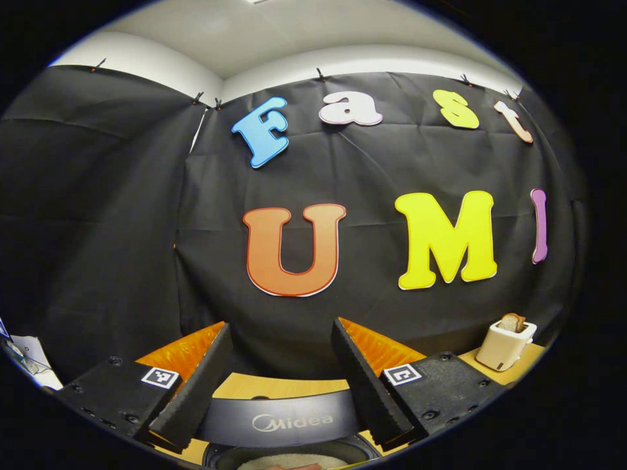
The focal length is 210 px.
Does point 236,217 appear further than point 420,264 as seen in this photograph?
Yes

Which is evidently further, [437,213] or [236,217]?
[236,217]

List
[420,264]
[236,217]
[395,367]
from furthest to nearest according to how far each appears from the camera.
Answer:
[236,217]
[420,264]
[395,367]

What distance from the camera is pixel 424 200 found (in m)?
0.50

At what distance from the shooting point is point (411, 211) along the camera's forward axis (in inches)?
20.00

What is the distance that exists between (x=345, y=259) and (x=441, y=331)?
369 mm

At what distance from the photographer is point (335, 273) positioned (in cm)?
52.3

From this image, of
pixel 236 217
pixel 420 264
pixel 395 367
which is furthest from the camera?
pixel 236 217

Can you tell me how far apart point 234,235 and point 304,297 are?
0.974 feet

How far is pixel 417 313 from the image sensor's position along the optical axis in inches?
18.27

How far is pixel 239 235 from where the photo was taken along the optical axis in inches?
23.77

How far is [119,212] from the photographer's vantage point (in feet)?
1.46

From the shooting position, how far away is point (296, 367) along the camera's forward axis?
0.50m

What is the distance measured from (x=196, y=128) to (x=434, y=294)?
1142 mm

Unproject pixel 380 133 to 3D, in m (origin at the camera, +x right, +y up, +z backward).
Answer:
(0.223, 0.358, -0.563)

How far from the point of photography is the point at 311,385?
47.7 cm

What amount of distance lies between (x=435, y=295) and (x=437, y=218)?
22.6 centimetres

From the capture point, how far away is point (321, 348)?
1.594 feet

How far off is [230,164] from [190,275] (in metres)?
0.47

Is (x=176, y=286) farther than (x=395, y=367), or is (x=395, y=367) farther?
(x=176, y=286)

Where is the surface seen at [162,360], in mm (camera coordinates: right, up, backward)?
(-76, -77, -69)

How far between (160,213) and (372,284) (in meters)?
0.72

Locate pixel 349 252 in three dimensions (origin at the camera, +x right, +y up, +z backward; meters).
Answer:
(0.093, -0.052, -0.534)
